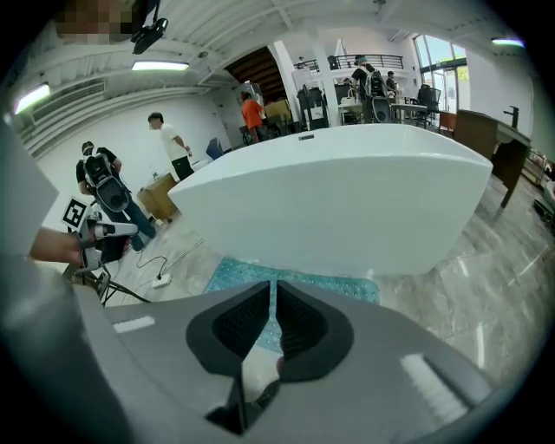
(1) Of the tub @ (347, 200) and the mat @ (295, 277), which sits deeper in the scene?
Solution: the mat
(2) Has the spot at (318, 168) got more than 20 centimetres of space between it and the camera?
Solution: yep
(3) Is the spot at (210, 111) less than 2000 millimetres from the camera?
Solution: nope
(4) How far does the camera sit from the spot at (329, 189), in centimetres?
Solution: 33.2 centimetres
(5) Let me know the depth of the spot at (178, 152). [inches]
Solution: 69.5 inches
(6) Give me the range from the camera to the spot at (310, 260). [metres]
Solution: 0.582 metres
